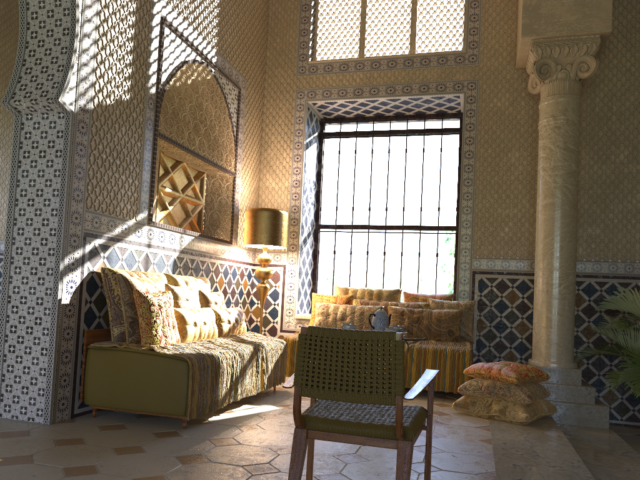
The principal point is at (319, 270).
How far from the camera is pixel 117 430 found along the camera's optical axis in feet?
17.5

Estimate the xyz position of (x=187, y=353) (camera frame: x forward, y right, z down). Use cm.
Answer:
(565, -136, 84)

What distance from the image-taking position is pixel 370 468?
4.53 meters

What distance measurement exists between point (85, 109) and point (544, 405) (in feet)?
20.9

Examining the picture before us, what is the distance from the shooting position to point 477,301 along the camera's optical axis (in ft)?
30.1

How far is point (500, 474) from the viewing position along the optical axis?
14.9ft

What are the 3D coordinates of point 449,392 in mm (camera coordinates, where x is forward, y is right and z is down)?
(8646, 2016, 1895)

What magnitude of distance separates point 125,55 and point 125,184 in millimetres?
1479

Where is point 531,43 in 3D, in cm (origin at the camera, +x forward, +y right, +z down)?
(828, 317, -341)

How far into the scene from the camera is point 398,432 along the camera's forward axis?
10.3 ft

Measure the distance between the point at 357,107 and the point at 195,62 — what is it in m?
3.54

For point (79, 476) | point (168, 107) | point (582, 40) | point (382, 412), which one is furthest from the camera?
point (582, 40)

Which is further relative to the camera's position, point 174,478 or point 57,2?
point 57,2

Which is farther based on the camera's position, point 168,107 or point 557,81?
point 557,81

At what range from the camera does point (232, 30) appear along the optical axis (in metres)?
9.07

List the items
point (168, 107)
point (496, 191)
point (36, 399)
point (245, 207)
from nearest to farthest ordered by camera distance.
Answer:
point (36, 399) < point (168, 107) < point (496, 191) < point (245, 207)

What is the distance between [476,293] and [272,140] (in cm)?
464

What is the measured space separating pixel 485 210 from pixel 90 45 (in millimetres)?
6360

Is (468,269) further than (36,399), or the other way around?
(468,269)

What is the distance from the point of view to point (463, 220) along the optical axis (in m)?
9.33

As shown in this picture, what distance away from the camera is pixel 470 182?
368 inches

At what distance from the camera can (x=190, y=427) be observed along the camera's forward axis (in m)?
5.60

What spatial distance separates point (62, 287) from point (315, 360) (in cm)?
345
